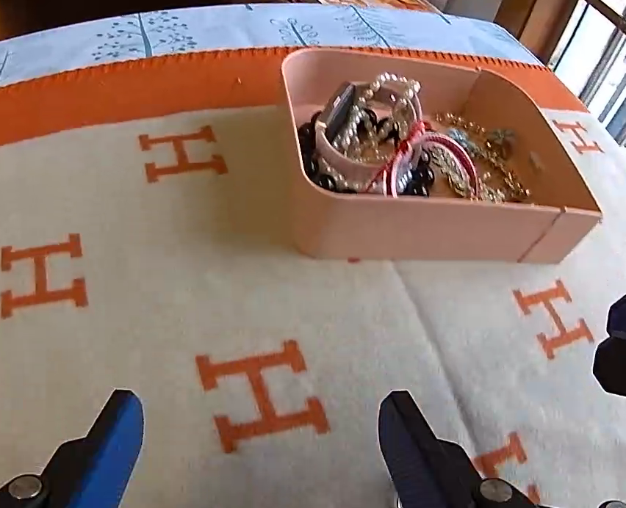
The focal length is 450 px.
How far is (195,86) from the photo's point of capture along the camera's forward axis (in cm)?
29.2

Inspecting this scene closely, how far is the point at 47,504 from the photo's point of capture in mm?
62

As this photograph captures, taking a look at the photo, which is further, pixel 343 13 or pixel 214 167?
pixel 343 13

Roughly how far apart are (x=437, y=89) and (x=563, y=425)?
229 millimetres

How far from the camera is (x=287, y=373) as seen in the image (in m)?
0.188

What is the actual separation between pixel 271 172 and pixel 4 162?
166 mm

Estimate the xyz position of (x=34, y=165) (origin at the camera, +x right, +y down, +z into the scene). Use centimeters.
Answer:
(-16.3, -5.6, 22.9)

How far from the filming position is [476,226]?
0.713ft

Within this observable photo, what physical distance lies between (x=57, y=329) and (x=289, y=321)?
10.7 centimetres

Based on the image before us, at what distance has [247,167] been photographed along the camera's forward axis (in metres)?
0.253

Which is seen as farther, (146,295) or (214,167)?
(214,167)

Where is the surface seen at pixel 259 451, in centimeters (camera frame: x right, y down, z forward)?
(-2.0, 7.8, 16.7)

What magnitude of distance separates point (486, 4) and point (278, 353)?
0.920 meters

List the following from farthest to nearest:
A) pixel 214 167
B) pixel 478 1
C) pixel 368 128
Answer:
1. pixel 478 1
2. pixel 368 128
3. pixel 214 167

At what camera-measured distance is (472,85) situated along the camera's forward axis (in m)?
0.296

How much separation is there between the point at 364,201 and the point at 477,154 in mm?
139

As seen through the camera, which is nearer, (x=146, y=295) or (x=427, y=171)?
(x=146, y=295)

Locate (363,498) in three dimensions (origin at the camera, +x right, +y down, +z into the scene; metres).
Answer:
(0.023, 0.097, 0.163)

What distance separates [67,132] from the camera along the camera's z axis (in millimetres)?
248

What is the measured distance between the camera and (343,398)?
0.186m

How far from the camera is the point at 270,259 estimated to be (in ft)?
0.722

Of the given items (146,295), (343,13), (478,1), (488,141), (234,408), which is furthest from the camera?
(478,1)

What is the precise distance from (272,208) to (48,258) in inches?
4.69
